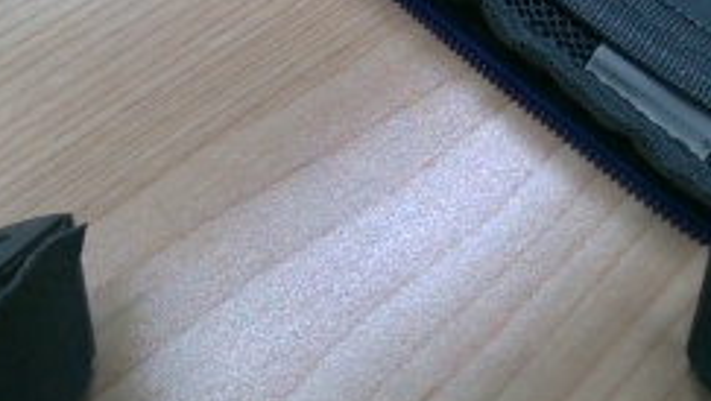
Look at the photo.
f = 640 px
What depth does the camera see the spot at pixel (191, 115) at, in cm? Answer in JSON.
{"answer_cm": 11.5}
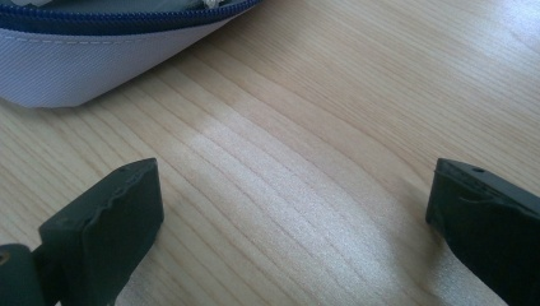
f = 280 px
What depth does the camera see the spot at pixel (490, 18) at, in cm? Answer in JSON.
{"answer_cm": 14.1}
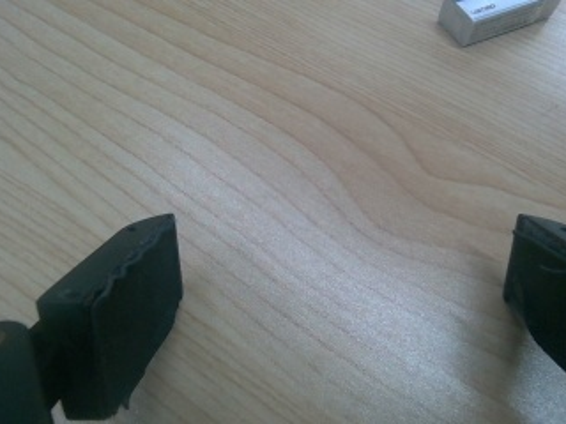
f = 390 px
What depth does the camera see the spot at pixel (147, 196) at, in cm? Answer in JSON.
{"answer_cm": 11.7}
